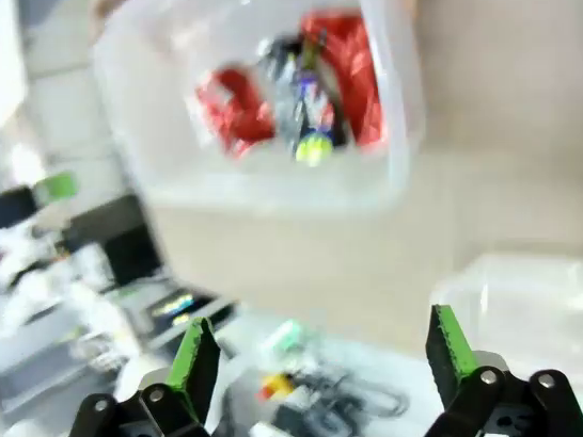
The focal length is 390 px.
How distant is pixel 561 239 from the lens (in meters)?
0.329

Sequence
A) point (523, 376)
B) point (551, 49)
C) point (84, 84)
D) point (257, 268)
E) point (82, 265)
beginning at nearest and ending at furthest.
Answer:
point (551, 49) < point (523, 376) < point (257, 268) < point (82, 265) < point (84, 84)

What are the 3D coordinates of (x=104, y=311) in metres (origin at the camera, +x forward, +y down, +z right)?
(1.895, 0.496, -1.020)

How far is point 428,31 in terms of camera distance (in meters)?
0.344

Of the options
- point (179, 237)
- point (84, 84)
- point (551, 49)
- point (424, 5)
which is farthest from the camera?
point (84, 84)

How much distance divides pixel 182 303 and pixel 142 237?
71.9 centimetres

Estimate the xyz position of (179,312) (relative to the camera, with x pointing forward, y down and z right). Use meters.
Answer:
(2.308, 0.584, -0.700)

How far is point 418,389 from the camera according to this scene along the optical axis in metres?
0.735

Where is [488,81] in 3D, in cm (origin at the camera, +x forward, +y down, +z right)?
(32.6, -13.5, 18.9)

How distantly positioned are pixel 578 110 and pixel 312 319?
0.505 m

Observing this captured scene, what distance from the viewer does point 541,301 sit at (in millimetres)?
364

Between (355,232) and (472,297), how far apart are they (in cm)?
17.5

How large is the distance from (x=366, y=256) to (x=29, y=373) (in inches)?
230.67

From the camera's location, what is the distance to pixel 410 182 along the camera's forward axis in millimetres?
426

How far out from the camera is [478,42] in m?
0.316

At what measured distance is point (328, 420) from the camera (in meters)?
0.921

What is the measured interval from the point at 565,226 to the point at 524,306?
0.110m

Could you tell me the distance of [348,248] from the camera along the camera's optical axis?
52.6 cm

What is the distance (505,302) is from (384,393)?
50.9 centimetres

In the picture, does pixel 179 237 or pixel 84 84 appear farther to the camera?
pixel 84 84

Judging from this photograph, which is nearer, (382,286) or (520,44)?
(520,44)

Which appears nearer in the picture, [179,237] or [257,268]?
[257,268]

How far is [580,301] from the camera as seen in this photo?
1.083ft
